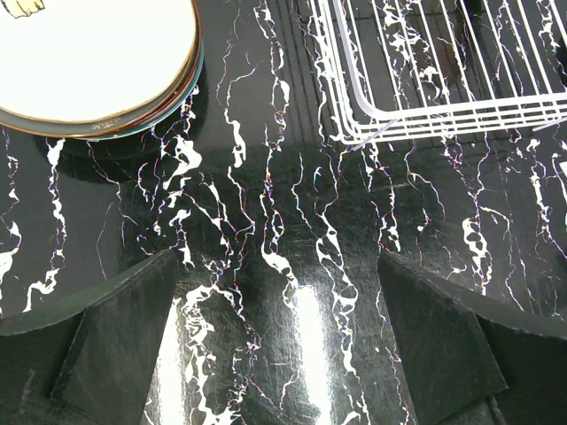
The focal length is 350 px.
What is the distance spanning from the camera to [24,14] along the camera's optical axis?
0.29 metres

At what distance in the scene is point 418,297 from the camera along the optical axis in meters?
0.11

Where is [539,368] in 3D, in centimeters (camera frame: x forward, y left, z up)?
(5.8, -4.4, -2.6)

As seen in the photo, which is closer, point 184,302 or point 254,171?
point 184,302

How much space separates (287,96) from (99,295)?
32.9 centimetres

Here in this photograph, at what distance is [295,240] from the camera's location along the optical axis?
345 millimetres

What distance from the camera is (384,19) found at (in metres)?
0.42

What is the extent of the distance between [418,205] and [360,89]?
0.16 metres

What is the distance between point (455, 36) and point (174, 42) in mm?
347

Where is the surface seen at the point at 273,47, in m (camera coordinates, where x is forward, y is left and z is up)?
(0.392, 0.013, 0.192)

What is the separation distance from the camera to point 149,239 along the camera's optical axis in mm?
326

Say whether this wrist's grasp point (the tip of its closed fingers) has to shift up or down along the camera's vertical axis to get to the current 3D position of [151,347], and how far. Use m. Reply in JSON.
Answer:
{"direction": "down", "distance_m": 0.026}

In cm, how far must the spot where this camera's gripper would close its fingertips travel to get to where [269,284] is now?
18.9

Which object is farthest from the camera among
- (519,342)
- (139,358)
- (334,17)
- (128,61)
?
(334,17)

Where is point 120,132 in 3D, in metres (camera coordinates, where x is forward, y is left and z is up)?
(0.303, 0.145, 0.074)

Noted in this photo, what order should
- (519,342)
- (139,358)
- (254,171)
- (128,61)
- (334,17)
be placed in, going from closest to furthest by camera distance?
(519,342), (139,358), (128,61), (254,171), (334,17)

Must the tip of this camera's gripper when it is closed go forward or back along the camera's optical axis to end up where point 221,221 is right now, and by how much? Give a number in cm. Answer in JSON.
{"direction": "forward", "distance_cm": 19.0}

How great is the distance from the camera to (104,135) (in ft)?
0.97

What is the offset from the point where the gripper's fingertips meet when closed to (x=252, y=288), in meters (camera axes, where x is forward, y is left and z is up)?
(0.180, 0.028, -0.050)

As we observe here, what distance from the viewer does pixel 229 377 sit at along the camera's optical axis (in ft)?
1.01

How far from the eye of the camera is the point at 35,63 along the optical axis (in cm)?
28.0

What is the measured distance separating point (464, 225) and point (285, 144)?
0.21 metres

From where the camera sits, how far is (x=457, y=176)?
387mm

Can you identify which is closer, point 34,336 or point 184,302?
point 34,336

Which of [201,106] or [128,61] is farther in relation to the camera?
[201,106]

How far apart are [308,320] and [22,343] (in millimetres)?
289

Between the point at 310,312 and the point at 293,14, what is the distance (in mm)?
340
